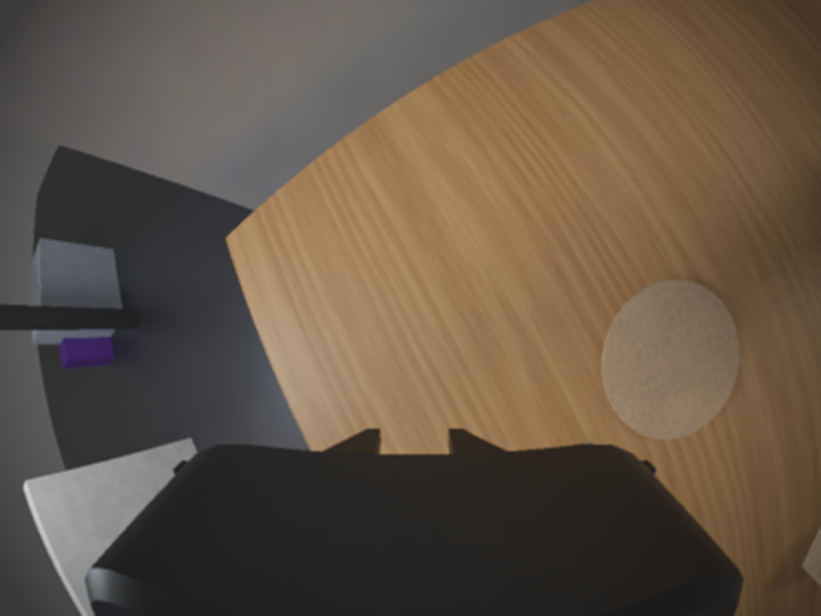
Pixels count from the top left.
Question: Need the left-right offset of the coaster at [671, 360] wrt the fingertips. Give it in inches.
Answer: Relative to the jaws, the side-to-side position of the coaster at [671, 360] is 5.5 in right.

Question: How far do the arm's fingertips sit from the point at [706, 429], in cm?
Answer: The gap between the jaw tips and the point at [706, 429] is about 17.5 cm.

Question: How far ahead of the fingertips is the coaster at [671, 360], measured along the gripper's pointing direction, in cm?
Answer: The coaster at [671, 360] lies ahead of the gripper tips, along the gripper axis, by 4.1 cm.

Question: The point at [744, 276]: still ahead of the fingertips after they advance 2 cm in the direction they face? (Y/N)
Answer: Y

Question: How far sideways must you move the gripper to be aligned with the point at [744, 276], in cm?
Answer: The TCP must translate sideways to align with the point at [744, 276], by 19.4 cm right.

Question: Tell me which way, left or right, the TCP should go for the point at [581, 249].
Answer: The point at [581, 249] is positioned to the gripper's right.

